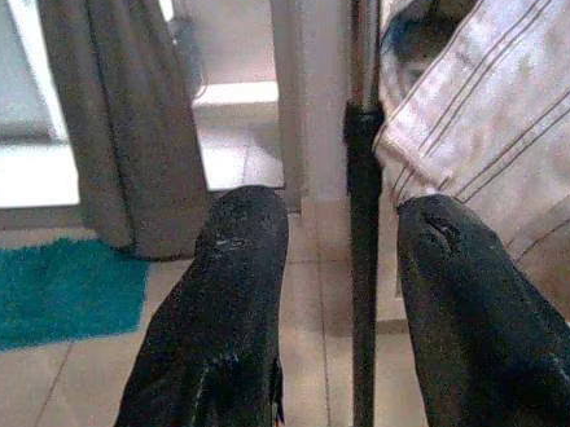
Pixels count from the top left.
depth reading for the grey curtain: 1002 mm
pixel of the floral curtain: Not in view
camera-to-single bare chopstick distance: Not in this picture
